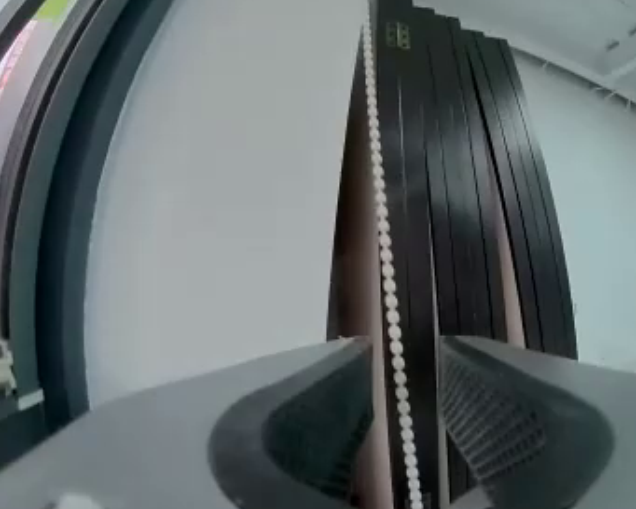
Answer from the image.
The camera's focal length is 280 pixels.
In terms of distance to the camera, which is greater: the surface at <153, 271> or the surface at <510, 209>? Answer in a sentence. That's the surface at <510, 209>.
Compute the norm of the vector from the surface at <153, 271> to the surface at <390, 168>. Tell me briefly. Best guess: 27.3cm.
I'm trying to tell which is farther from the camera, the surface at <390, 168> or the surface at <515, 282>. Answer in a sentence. The more distant is the surface at <515, 282>.
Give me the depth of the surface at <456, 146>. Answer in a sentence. It's 41.1cm away.
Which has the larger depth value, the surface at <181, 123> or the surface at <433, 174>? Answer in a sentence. It's the surface at <433, 174>.
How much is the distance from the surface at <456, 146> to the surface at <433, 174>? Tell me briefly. ~7.2cm
